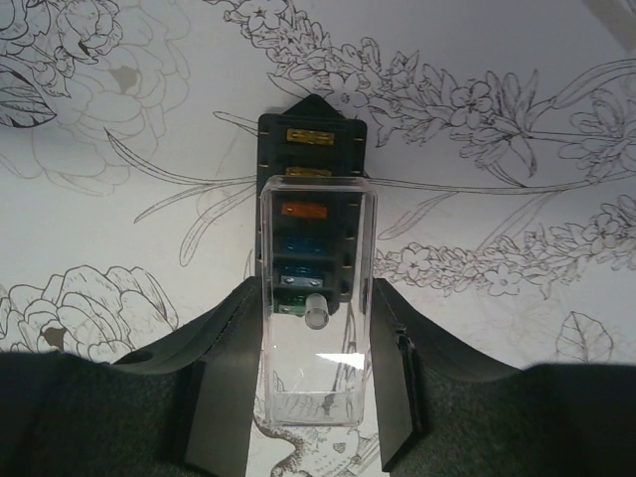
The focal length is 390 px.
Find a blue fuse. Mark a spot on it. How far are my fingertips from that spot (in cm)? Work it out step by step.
Where the fingertips would meet: at (306, 288), depth ≈ 14.9 cm
Blue fuse: at (292, 275), depth ≈ 17.6 cm
Forward = object depth − fingertip depth = 17.6 − 14.9 = 2.7 cm
Right of the fingertips ≈ -0.7 cm
Down from the fingertips ≈ -0.2 cm
Total distance = √(forward² + right² + down²) = √(2.7² + (-0.7)² + (-0.2)²) = 2.8 cm
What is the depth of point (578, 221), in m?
0.206
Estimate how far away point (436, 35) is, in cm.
18.1
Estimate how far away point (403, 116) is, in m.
0.191
